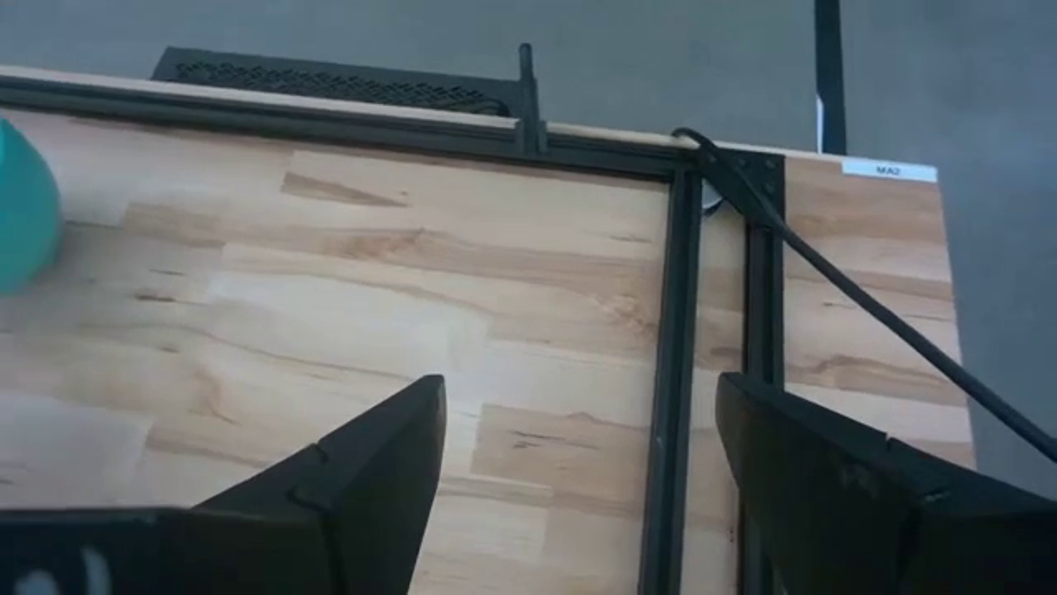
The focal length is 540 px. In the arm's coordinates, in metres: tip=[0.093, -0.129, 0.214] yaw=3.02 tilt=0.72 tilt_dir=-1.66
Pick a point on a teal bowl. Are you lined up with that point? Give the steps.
Teal bowl: pixel (30, 215)
Going straight down, the gripper lands at: (558, 464)
Error right in the picture ~ -0.339 m
Error up in the picture ~ 0.150 m
Picture right, in the arm's axes = (cos(yaw), sin(yaw)) = (cos(3.02), sin(3.02)) = (-0.993, 0.121)
Picture up, in the arm's axes = (-sin(yaw), cos(yaw)) = (-0.121, -0.993)
Move = error right * picture right + error up * picture up = -0.339 * (-0.993, 0.121) + 0.150 * (-0.121, -0.993) = (0.318, -0.190) m
New position = tip + move = (0.093, -0.129) + (0.318, -0.190) = (0.411, -0.319) m
Length of the move = sqrt(0.318**2 + (-0.190)**2) = 0.370 m
Lined up (within 0.02 m)? 0.370 >= 0.02, so no
